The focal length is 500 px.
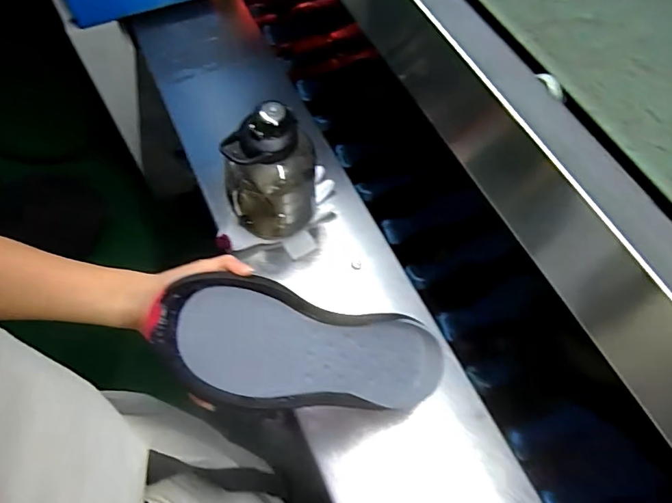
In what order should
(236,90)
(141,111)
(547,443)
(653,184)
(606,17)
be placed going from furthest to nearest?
(141,111) → (236,90) → (547,443) → (606,17) → (653,184)

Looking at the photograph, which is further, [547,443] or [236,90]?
[236,90]

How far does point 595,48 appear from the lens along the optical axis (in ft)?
1.366

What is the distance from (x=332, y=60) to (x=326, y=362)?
2.543 feet

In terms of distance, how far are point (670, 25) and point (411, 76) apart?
1.037 ft

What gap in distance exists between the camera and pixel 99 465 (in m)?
0.298

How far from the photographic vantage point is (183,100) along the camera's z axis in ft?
2.990

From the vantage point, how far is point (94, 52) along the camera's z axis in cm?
100.3

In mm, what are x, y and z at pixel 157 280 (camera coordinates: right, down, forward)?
(-166, 27, 464)

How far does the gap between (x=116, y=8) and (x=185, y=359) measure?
868 mm

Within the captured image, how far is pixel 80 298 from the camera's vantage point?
43.4 centimetres

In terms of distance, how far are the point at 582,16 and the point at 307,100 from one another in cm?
63.3

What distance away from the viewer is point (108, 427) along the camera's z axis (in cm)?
32.8

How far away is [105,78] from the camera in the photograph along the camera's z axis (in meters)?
1.084

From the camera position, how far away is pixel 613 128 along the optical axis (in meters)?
0.380

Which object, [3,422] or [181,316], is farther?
[181,316]

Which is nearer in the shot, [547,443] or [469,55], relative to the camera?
[469,55]

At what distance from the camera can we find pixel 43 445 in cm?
26.3

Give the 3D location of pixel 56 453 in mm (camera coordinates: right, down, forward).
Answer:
(-152, 110, 270)

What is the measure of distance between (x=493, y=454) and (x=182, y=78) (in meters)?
0.807

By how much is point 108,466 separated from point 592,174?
375 millimetres

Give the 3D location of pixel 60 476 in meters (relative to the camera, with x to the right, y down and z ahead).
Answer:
(-0.147, 0.120, 0.265)

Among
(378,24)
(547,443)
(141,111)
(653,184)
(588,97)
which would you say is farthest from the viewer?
(141,111)
